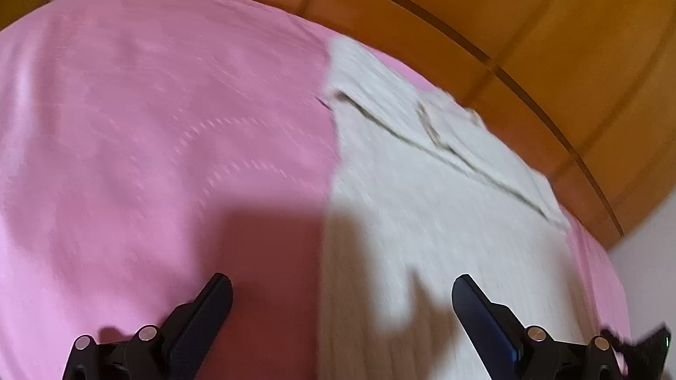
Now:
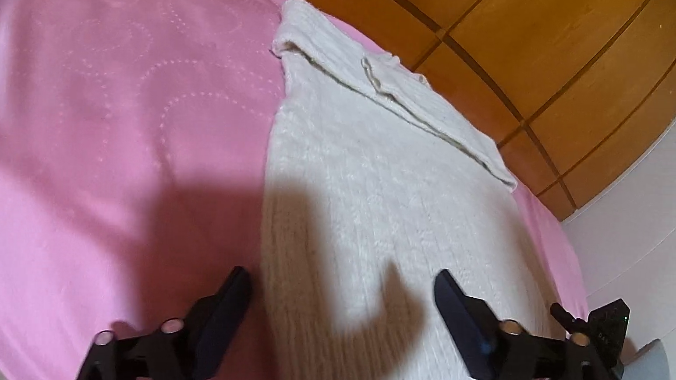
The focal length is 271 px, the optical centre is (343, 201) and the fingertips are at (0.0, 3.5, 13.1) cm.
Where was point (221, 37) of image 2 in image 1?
[265, 86]
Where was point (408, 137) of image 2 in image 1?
[467, 194]
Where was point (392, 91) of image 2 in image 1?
[450, 142]
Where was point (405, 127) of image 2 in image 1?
[463, 182]
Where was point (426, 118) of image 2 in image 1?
[484, 169]
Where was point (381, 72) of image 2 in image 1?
[437, 119]
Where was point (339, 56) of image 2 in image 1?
[392, 103]
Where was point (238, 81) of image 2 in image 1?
[287, 143]
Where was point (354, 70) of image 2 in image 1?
[409, 118]
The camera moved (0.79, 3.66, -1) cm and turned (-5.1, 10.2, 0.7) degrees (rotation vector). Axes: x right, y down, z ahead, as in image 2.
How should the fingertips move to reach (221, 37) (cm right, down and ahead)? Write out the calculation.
Match in image 1: (265, 86)
Lens distortion: too large to triangulate
Depth by eye ~ 20.7 cm
Right of the camera ~ -11.7 cm
Down from the camera ~ -15.8 cm
Offset = (right, down, depth) - fingertips = (-11.7, -15.8, 20.7) - (0.0, 3.5, 13.1) = (-11.7, -19.3, 7.6) cm
Between the fingers? no
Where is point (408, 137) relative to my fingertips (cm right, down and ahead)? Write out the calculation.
Match in image 1: (467, 194)
Lens distortion: small
Without the rotation = (467, 194) rotated by (5.1, -10.2, -0.7) degrees = (413, 170)
Parallax in y = 170 - 137 = 33 px
Pixels from centre = 170 - 201 = -31 px
Depth = (focal length * move down - pixels from centre * move ahead) / parallax = (271 * 3.66 - (-31) * (-1)) / 33 = (991.86 - 31) / 33 = 960.86 / 33 = 29.1 cm
Right of the camera ~ 7.3 cm
Down from the camera ~ -7.1 cm
Offset = (right, down, depth) - fingertips = (7.3, -7.1, 29.1) - (0.0, 3.5, 13.1) = (7.3, -10.6, 16.0) cm
Between the fingers? no
